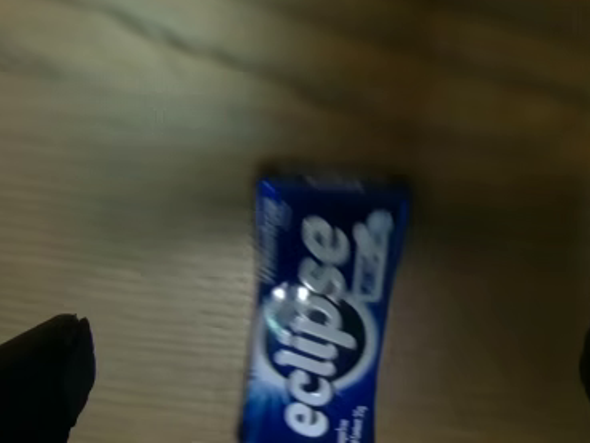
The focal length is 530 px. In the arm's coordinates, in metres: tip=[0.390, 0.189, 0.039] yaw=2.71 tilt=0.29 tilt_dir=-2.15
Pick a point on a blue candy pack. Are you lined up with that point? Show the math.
Blue candy pack: at (320, 307)
Where the gripper would land: (340, 267)
Error right in the picture ≈ -0.004 m
Error up in the picture ≈ -0.010 m
Picture right, in the arm's axes = (cos(yaw), sin(yaw)) = (cos(2.71), sin(2.71)) = (-0.908, 0.418)
Picture up, in the arm's axes = (-sin(yaw), cos(yaw)) = (-0.418, -0.908)
Move = error right × picture right + error up × picture up = -0.004 × (-0.908, 0.418) + (-0.010) × (-0.418, -0.908) = (0.008, 0.007) m
Target = tip + move = (0.390, 0.189) + (0.008, 0.007) = (0.398, 0.196) m
Length of the move = √(0.008² + 0.007²) = 0.011 m
Lined up (within 0.02 m)? 0.011 < 0.02, so yes
